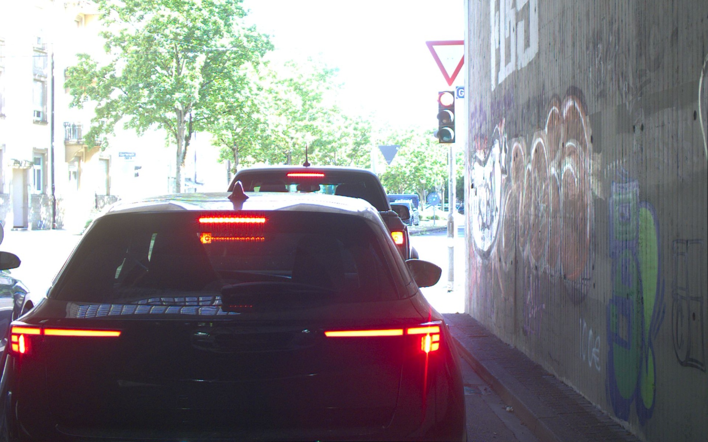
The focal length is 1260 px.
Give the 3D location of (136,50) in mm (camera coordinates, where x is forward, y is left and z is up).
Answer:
(60052, 10217, 7853)

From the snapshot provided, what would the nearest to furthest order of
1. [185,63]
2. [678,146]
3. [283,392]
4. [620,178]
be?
[283,392] → [678,146] → [620,178] → [185,63]

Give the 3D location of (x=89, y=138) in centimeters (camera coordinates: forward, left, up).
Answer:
(6390, 1328, 394)

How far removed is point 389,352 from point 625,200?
13.2 feet

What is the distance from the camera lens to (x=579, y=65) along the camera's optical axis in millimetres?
9417

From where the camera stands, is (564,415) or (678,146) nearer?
(678,146)

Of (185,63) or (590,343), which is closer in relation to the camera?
(590,343)

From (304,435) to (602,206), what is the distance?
189 inches

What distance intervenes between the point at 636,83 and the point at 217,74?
166ft

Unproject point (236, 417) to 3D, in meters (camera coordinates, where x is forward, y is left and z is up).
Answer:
(4.27, 0.39, -0.67)

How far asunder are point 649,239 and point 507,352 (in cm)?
477

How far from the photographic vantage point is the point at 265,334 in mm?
4217

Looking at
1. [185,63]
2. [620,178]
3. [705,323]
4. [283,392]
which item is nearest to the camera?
[283,392]

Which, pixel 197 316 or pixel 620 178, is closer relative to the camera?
pixel 197 316

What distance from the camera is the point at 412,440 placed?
4.44m

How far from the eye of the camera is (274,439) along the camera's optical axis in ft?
13.9

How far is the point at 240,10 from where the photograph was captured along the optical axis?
55.5 m

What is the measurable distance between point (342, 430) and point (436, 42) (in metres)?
15.4

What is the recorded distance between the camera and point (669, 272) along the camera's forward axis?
7.01 metres

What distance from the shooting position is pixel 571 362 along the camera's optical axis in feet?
31.9

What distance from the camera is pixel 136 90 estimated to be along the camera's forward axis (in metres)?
57.9

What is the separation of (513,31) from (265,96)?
151 ft

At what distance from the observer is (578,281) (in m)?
9.51
